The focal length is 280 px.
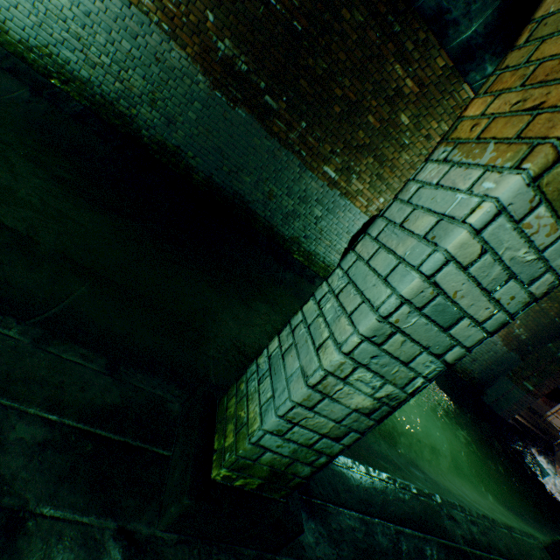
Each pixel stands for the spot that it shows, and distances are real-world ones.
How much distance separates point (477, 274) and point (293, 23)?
5.12m

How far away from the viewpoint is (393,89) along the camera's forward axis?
15.0 feet

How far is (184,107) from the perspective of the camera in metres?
4.76

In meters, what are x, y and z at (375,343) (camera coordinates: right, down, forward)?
(0.34, 0.22, 0.98)

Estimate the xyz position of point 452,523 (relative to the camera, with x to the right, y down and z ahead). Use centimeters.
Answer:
(161, 226, 260)

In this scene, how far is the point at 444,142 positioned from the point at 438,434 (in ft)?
20.9

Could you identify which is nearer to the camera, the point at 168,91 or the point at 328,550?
the point at 328,550

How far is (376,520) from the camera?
2004mm

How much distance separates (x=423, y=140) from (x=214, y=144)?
12.4 feet

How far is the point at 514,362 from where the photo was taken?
344 inches

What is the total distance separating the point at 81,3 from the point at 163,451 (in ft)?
19.6

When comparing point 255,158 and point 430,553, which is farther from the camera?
point 255,158

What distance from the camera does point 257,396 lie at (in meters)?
1.26

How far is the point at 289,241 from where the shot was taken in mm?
6074

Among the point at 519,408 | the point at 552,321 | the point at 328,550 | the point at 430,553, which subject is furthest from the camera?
the point at 519,408

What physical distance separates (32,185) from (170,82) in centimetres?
273

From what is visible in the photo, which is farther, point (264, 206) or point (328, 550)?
point (264, 206)

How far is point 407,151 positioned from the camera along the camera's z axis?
5.27m

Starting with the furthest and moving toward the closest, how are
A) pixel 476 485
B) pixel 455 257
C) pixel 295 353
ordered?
pixel 476 485, pixel 295 353, pixel 455 257

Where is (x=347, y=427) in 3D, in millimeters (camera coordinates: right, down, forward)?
(284, 617, 1172)

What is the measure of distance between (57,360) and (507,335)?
33.9ft

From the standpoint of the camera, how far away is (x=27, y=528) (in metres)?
0.93

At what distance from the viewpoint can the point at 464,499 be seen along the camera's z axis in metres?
3.43
